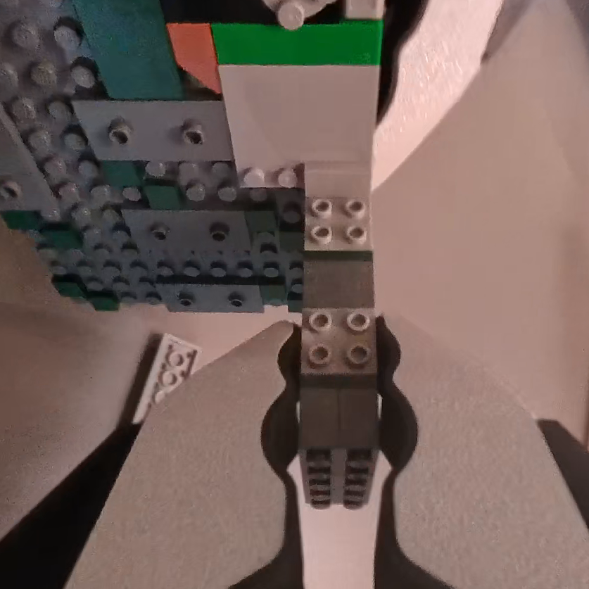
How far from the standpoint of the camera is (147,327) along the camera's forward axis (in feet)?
0.742

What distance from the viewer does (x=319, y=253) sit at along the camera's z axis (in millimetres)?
131

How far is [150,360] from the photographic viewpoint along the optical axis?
0.223 meters

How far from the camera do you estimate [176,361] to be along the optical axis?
228 millimetres

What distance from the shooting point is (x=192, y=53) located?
0.118 metres

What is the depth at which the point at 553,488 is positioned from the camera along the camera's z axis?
0.076 meters

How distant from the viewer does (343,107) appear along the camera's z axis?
0.124m

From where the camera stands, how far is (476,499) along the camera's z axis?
7.5 centimetres

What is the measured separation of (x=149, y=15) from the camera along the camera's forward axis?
0.113 metres
